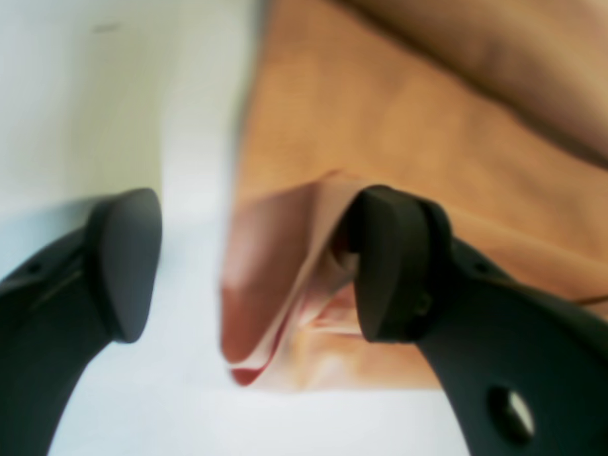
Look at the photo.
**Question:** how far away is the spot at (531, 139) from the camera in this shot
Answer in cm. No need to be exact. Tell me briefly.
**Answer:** The spot at (531, 139) appears at a camera distance of 15cm.

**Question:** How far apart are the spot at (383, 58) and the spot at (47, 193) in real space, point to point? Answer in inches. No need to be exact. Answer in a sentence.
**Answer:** In the real scene, the spot at (383, 58) and the spot at (47, 193) are separated by 5in, point to point.

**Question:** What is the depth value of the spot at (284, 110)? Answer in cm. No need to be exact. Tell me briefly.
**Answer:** The spot at (284, 110) lies at roughly 12cm from the camera.

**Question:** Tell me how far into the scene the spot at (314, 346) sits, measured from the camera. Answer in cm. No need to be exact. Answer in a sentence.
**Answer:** From the viewpoint of this photo, the spot at (314, 346) is 12cm away.

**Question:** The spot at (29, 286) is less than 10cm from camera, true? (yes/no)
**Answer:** yes

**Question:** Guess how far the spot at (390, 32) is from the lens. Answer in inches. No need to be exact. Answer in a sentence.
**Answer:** From where the picture was taken, the spot at (390, 32) is about 6in away.

